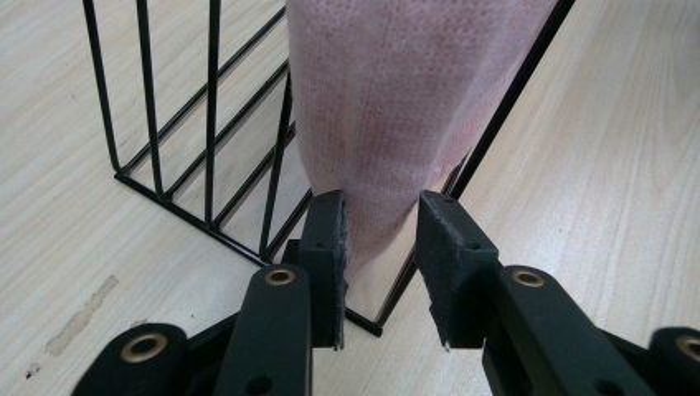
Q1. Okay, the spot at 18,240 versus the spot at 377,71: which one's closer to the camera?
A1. The spot at 377,71.

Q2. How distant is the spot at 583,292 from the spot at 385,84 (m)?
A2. 0.156 m.

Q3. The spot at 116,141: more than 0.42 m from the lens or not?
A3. No.

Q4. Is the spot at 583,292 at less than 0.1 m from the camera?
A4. No.

